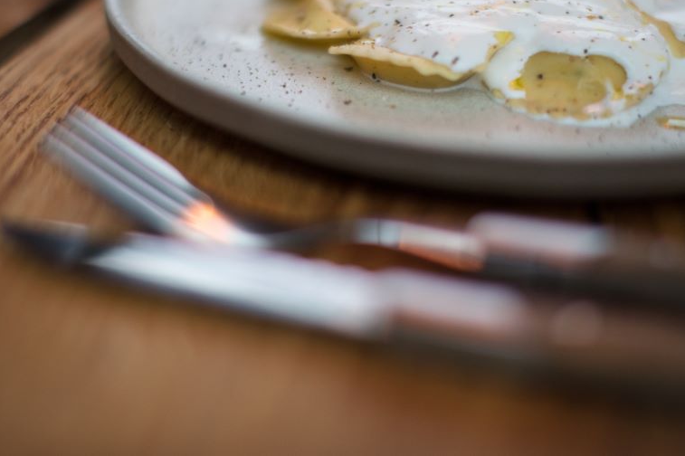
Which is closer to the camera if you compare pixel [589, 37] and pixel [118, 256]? Pixel [118, 256]
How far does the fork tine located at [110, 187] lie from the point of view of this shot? ~308 mm
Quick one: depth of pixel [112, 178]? ~310 mm
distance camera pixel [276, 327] ~277 mm
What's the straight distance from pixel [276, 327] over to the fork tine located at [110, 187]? ~61 mm
